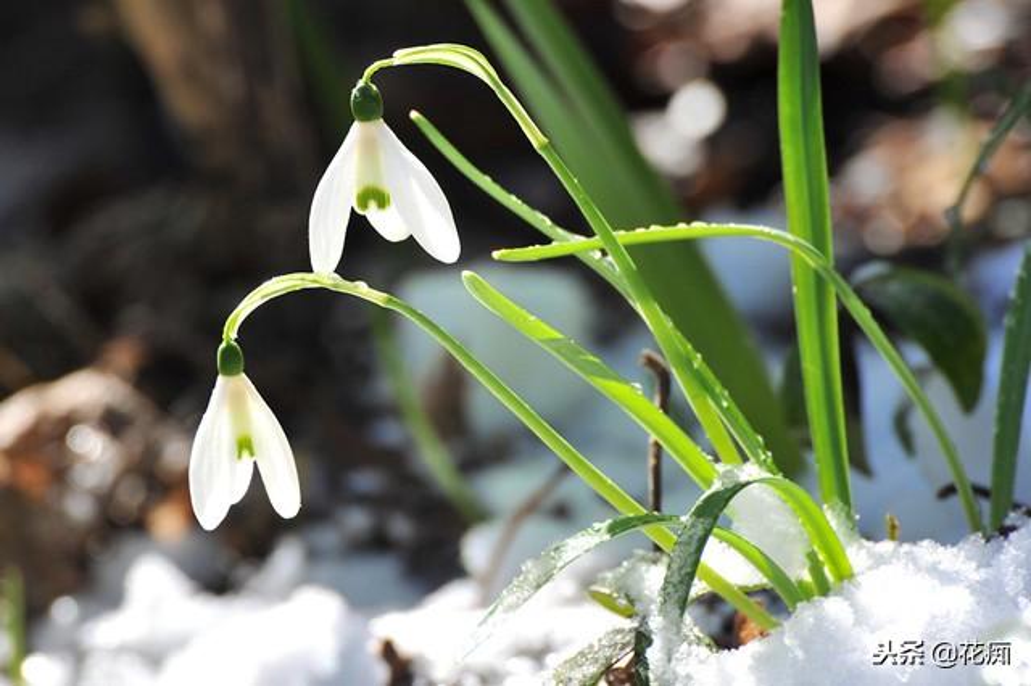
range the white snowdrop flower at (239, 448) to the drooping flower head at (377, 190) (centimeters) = 4.6
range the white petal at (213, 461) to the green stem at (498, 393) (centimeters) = 5.0
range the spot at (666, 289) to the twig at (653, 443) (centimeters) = 6.1
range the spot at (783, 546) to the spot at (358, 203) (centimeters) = 10.1
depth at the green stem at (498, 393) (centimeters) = 36.2
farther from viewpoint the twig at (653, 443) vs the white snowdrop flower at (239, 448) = twig
